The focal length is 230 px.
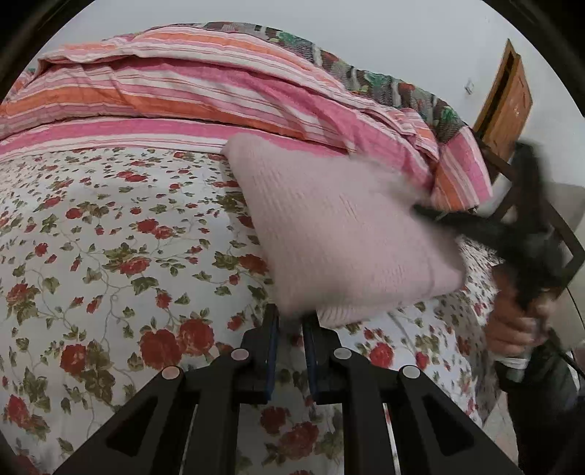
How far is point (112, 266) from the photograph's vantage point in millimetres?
110

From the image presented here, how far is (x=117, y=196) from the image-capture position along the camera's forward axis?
0.525 ft

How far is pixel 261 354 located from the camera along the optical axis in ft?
0.259

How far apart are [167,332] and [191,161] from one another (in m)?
0.242

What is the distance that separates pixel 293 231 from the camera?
136 millimetres

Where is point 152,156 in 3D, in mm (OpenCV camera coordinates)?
(-184, -131, 241)

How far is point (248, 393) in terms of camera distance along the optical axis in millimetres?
65

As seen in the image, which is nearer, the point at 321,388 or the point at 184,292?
the point at 321,388

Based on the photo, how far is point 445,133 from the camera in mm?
486

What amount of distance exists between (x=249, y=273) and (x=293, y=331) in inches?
1.95

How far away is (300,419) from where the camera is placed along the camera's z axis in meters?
0.091

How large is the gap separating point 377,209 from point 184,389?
192mm

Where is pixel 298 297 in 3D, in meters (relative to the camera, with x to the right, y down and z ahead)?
(0.005, 0.022, 0.113)

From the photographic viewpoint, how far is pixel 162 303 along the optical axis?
0.109 m

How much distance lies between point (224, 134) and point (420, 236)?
1.068 ft

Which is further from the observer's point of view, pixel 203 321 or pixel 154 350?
pixel 203 321

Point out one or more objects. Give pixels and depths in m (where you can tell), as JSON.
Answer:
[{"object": "patterned blanket", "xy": [365, 76], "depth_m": 0.468}, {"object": "pale pink ribbed knit garment", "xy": [344, 234], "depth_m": 0.140}, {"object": "floral bedsheet", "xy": [109, 255], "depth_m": 0.115}, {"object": "wooden door", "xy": [509, 102]}]

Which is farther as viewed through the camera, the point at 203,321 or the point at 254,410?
the point at 203,321
